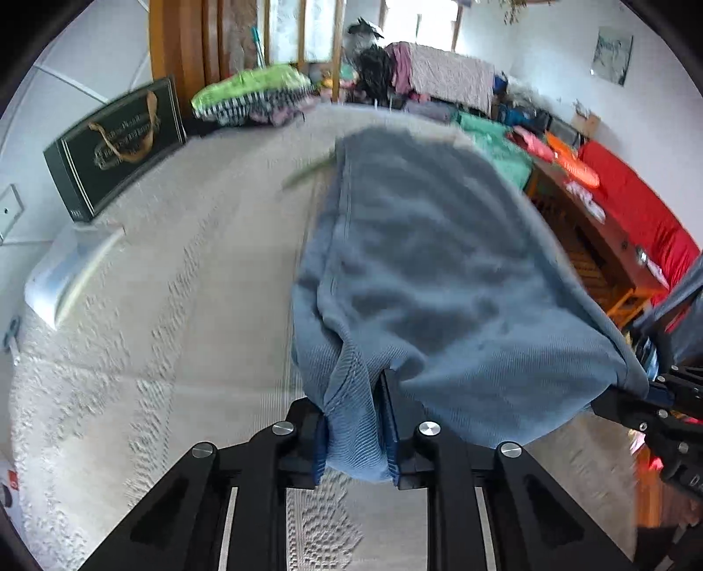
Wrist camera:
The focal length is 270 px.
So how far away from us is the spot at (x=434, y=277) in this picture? Maybe 20.9 centimeters.
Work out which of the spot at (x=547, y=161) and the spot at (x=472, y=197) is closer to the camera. Going with the spot at (x=472, y=197).
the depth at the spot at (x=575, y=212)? Roughly 121.8 centimeters.
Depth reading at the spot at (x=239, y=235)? I'd estimate 26.2 centimeters.
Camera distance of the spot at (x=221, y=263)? I'd estimate 23.7 centimeters.
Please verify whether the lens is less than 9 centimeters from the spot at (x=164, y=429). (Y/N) N
